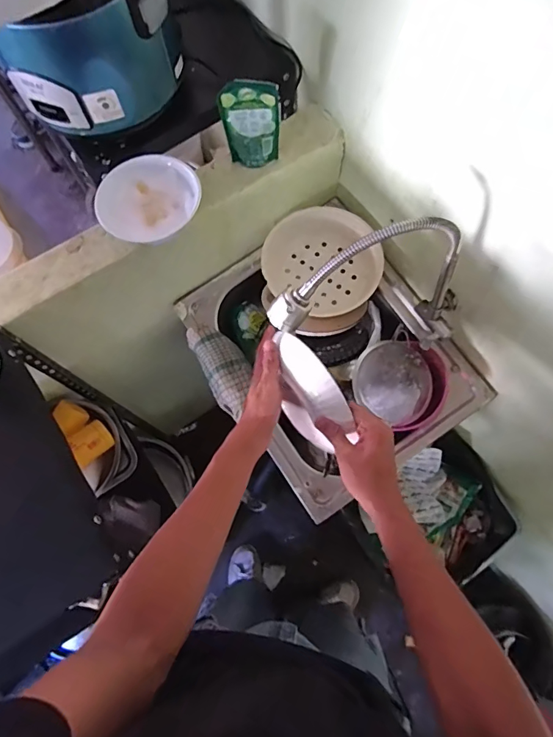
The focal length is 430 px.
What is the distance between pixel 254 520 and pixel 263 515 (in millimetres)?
37

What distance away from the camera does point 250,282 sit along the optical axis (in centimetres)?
88.6

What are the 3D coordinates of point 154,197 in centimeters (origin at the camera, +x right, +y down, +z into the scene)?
(-19.0, -26.5, 67.3)

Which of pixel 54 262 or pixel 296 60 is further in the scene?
pixel 296 60

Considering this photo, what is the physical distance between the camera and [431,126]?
597mm

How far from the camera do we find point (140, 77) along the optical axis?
70.1cm

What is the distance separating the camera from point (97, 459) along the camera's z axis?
0.881 meters

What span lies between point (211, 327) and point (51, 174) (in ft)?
5.643

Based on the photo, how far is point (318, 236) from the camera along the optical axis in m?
0.868

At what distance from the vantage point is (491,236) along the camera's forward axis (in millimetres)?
590

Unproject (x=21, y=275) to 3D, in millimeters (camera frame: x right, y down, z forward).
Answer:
(-402, -147, 684)

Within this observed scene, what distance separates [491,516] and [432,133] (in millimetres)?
832

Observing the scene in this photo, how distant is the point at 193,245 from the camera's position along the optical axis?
2.669 ft

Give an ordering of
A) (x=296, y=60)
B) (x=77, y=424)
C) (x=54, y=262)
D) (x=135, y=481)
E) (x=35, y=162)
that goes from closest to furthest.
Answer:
(x=54, y=262), (x=296, y=60), (x=77, y=424), (x=135, y=481), (x=35, y=162)

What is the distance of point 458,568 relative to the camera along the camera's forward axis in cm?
102.7

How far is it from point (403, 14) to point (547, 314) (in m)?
0.432

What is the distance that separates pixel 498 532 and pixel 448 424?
383 millimetres

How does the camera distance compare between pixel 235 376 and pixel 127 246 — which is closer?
pixel 127 246

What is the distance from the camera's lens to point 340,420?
55.6cm

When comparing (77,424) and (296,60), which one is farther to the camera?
(77,424)

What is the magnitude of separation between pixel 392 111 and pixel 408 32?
95 millimetres

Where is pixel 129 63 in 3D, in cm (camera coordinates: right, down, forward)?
(-23.1, -47.8, 68.1)

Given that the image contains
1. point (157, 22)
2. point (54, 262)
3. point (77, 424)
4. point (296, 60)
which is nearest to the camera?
point (157, 22)
